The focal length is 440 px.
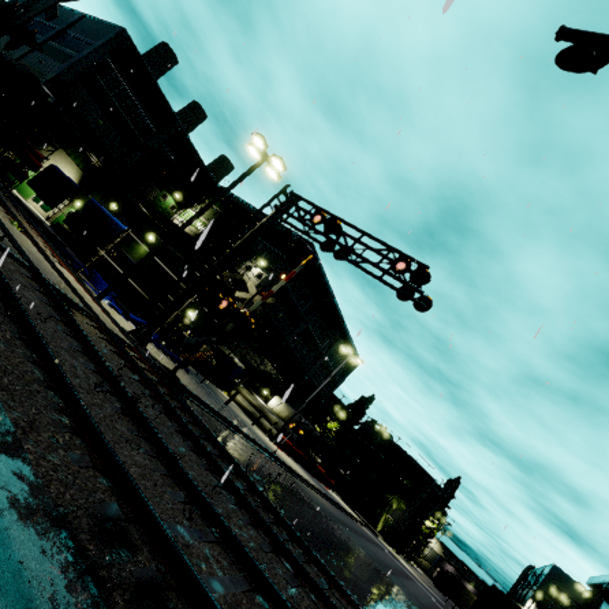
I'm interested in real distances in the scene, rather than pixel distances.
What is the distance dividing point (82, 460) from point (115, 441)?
1.54m

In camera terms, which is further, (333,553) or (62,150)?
(62,150)

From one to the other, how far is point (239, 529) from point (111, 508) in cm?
414

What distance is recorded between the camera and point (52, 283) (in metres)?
12.5

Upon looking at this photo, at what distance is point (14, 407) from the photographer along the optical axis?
507 centimetres

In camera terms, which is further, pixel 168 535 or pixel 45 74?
pixel 45 74

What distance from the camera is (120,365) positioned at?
11.7m

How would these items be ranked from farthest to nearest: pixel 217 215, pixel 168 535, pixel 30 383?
pixel 217 215
pixel 30 383
pixel 168 535

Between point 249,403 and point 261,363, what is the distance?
4.27 metres

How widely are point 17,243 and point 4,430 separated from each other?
9.77 meters

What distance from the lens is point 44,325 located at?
343 inches

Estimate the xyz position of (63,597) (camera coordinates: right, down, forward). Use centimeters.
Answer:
(-174, 213, 320)

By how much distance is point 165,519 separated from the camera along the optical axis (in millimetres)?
5598

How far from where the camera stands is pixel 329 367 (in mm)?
54839

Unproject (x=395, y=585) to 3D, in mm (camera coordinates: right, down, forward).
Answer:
(5136, 15790, 23663)

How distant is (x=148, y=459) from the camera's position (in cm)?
703

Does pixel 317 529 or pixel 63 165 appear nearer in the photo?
pixel 317 529

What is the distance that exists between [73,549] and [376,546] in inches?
1613

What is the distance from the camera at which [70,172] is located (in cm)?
3957

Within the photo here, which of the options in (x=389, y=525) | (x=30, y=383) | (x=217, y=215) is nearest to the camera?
(x=30, y=383)

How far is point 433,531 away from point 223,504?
82.1 m

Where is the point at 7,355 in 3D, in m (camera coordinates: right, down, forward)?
(-3.93, 0.70, 6.03)

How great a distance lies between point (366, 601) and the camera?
1259cm
